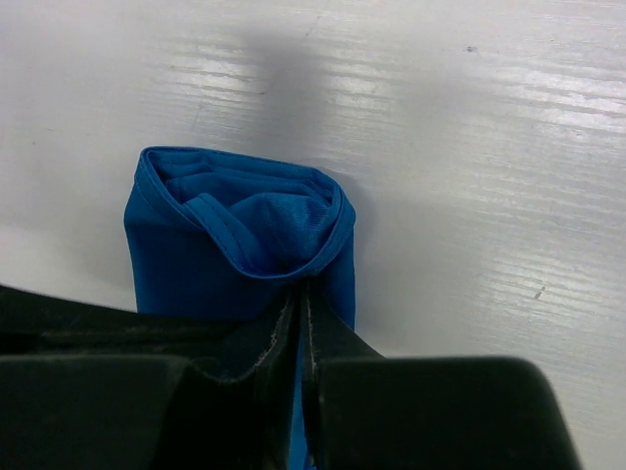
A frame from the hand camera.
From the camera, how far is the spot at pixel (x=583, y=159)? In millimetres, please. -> 117 millimetres.
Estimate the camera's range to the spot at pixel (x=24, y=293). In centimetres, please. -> 9.2 centimetres.
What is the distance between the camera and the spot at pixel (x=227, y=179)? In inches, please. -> 5.6 inches.
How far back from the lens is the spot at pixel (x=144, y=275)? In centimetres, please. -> 15.6 centimetres.
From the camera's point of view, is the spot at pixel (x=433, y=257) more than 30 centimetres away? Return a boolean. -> False
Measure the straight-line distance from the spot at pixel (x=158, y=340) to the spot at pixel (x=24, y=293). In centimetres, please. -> 3.2 centimetres.
